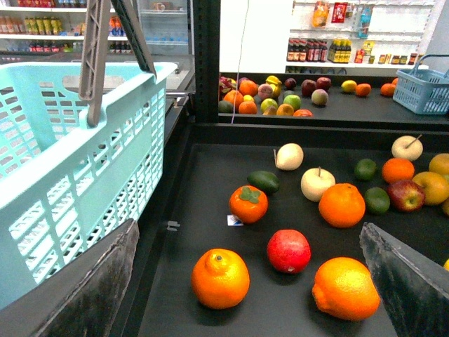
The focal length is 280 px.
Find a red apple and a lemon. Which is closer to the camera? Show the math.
Red apple: at (287, 248), depth ≈ 51.2 cm
Lemon: at (348, 86), depth ≈ 157.5 cm
Depths: 51.2 < 157.5
Closer to the camera: red apple
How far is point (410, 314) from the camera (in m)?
0.078
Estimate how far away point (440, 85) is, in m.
1.234
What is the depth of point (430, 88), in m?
1.242
